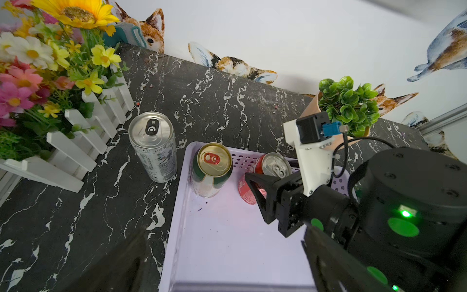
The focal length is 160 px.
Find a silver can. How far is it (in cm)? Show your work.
Location: (151, 134)
Opposite edges: (138, 156), (174, 136)
Span in pixels = sqrt((174 - 138)**2 + (156 - 136)**2) = 41 px
Actual span ~ 5.5 cm
Distance from the camera = focal length * actual span / span in pixels = 160 * 5.5 / 41 = 21.5 cm
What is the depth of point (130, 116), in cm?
37.6
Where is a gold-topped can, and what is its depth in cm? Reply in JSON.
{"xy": [211, 168], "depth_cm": 24.5}
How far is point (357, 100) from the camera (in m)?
0.324
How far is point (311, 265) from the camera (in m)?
0.090
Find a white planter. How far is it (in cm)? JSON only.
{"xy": [62, 171], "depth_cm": 24.1}
